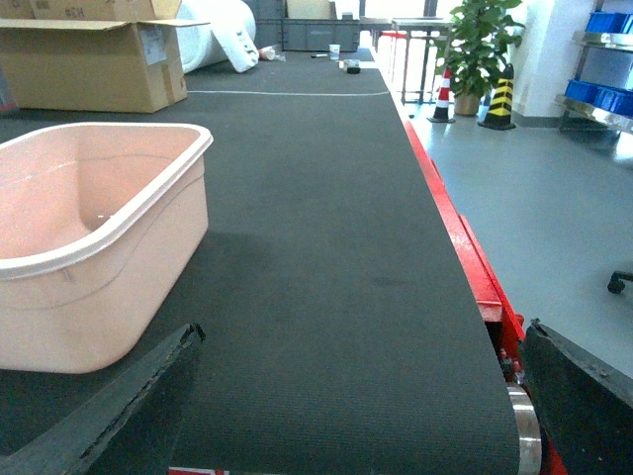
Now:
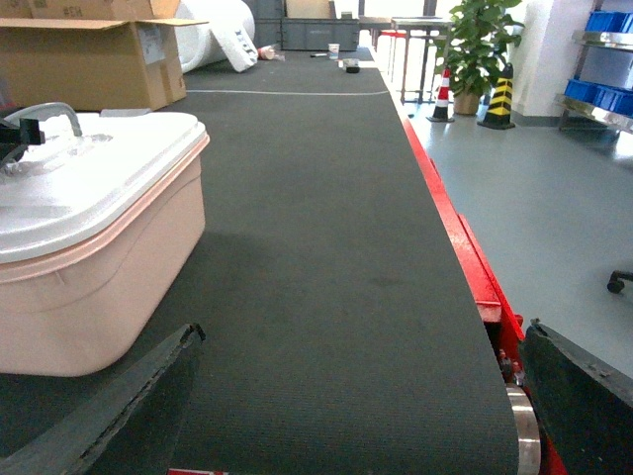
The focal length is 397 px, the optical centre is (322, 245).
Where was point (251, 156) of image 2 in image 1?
[253, 157]
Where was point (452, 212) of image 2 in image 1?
[453, 212]
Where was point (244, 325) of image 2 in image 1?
[247, 324]
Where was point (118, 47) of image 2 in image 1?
[120, 47]
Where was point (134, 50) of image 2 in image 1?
[135, 51]
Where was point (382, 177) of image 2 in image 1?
[383, 178]
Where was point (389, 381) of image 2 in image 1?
[390, 380]
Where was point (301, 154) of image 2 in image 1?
[302, 155]
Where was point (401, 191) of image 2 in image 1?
[402, 191]
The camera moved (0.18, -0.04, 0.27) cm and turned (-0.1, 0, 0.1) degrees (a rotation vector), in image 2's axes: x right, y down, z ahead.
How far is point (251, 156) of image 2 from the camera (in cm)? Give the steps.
Same point in image 1: (253, 157)
Lens distortion: small
With the camera's turn undone = (253, 157) rotated by (0.1, 0, -0.1) degrees = (253, 156)
Parallax in x = 253 - 251 = 2 px, too small to triangulate
Depth: about 87.7 cm
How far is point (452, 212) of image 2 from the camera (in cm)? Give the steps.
Same point in image 1: (453, 212)
Lens distortion: small
With the camera's turn undone = (453, 212) rotated by (0.1, 0, -0.1) degrees = (453, 211)
Parallax in x = 453 - 452 = 1 px, too small to triangulate
Depth: about 65.0 cm
